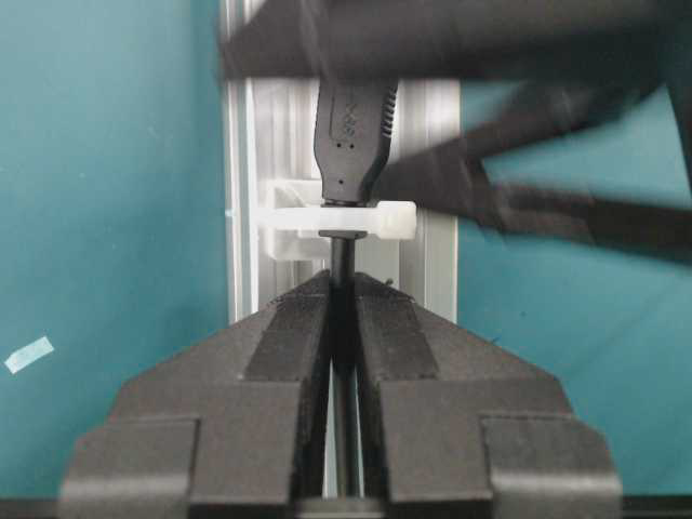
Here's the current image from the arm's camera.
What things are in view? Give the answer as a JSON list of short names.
["black cable with a molded connector", "white plastic clip", "pale metal rail", "teal surface", "small pale strip", "dark gripper fingers"]

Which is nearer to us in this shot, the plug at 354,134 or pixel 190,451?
Closer: pixel 190,451

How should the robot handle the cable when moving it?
Grip it gently and avoid bending it sharply or yanking it.

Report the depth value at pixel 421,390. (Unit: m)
Approximately 0.082 m.

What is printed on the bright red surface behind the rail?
The surface is teal, not red, and no printing is visible on it.

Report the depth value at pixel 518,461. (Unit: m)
The camera is 0.071 m from pixel 518,461.

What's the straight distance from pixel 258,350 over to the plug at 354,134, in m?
Looks like 0.067 m.

